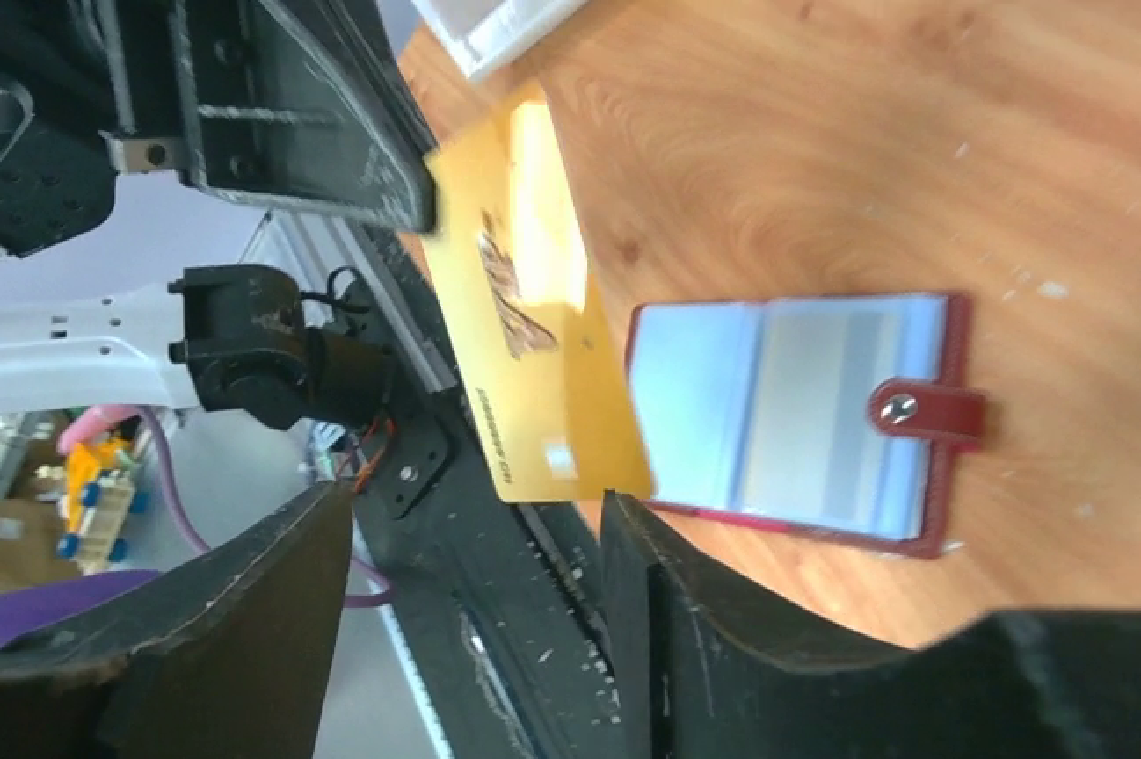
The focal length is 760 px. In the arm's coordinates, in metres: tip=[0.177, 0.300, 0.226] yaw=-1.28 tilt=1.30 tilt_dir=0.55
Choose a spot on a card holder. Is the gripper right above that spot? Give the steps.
Card holder: at (927, 410)
Where the gripper would land: (865, 577)
Offset right in the picture ~ 0.040 m
Offset up in the picture ~ 0.052 m
Picture right, in the arm's axes = (cos(yaw), sin(yaw)) = (cos(-1.28), sin(-1.28)) = (0.287, -0.958)
Picture up, in the arm's axes = (-sin(yaw), cos(yaw)) = (0.958, 0.287)
Move = offset right * picture right + offset up * picture up = 0.040 * (0.287, -0.958) + 0.052 * (0.958, 0.287) = (0.061, -0.023) m
New position = tip + move = (0.177, 0.300) + (0.061, -0.023) = (0.238, 0.277) m
Distance to move = sqrt(0.061**2 + (-0.023)**2) = 0.065 m
Lined up (within 0.02 m)? 0.065 >= 0.02, so no
